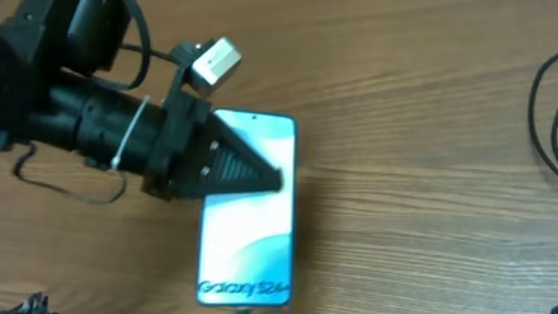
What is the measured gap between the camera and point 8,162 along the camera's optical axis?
2.439 ft

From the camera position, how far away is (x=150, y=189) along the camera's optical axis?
37.7cm

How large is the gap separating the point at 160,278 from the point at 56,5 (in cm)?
30.9

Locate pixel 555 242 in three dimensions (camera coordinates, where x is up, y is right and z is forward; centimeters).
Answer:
(-7.2, 23.4, 39.9)

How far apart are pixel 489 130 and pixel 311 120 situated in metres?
0.193

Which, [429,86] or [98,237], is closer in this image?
[429,86]

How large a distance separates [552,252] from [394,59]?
0.879ft

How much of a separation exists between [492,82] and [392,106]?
0.345ft

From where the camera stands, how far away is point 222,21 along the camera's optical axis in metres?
0.710

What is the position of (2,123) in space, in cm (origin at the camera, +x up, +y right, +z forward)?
(2.2, -17.7, 32.5)

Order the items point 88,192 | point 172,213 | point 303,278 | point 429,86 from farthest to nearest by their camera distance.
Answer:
point 88,192
point 172,213
point 429,86
point 303,278

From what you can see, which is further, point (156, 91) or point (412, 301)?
point (156, 91)

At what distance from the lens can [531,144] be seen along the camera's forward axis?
445 mm

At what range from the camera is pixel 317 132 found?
55.0 cm

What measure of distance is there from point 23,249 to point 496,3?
25.59 inches

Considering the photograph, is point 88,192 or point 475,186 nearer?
point 475,186

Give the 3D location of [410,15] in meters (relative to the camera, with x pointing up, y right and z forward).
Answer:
(0.170, 0.159, 0.578)

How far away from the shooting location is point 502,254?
411mm

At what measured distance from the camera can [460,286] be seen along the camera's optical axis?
413 millimetres

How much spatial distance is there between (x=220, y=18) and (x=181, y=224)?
0.317 meters

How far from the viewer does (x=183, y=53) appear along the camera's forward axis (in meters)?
0.392

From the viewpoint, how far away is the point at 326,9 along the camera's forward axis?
0.640 metres

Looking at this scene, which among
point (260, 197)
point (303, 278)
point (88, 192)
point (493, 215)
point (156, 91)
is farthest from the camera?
point (156, 91)
